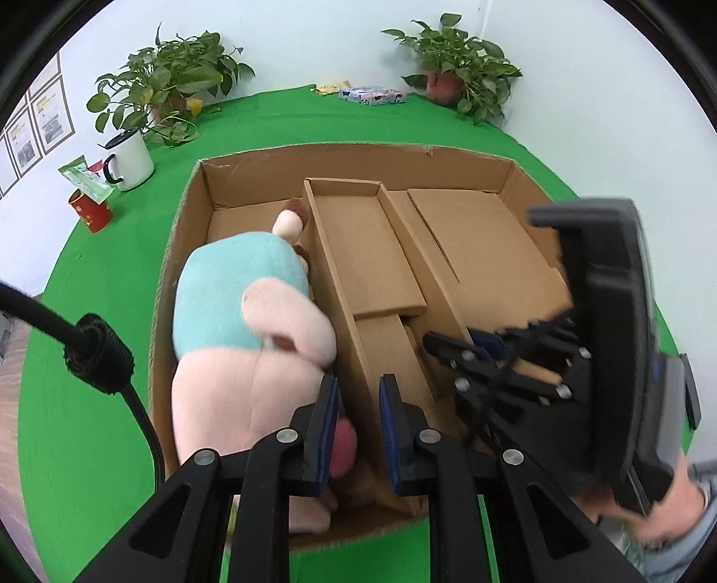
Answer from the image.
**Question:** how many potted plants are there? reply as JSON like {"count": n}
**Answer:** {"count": 2}

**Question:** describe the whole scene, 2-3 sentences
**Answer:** An open cardboard box with cardboard inserts sits on a green-covered table, and a soft pink and teal toy lies in its left side. Black gripper jaws reach in from the bottom, and another black gripper device with a hand behind it is on the right. Leafy plants, a white mug with a dark rim and a red cup are toward the back and left, against white walls.

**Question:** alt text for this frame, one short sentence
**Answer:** A pink and teal plush toy lies in an open cardboard box, with black grippers in front.

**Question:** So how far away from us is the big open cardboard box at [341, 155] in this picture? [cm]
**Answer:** 27.5 centimeters

